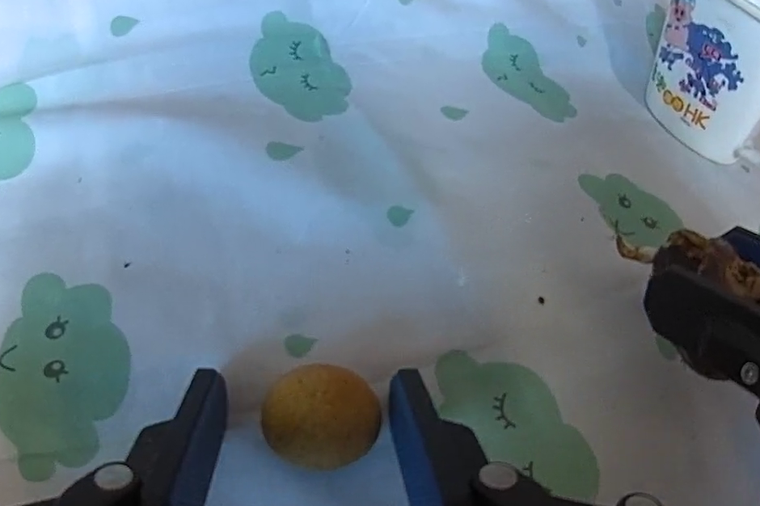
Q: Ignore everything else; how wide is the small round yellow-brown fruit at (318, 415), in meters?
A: 0.026 m.
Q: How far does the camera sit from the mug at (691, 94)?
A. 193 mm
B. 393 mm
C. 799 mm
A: A
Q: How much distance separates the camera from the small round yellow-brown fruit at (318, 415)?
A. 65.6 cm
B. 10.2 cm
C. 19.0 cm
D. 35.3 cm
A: B
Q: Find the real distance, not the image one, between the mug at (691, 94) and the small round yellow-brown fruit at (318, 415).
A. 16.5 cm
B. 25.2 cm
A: B
